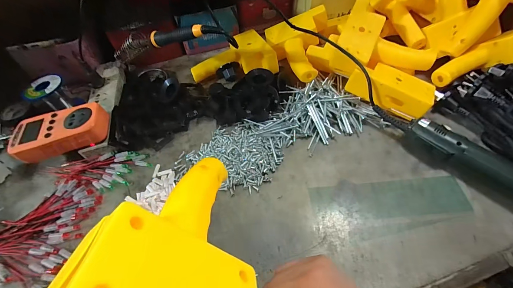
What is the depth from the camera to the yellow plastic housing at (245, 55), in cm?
48.7
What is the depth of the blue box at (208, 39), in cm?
52.5
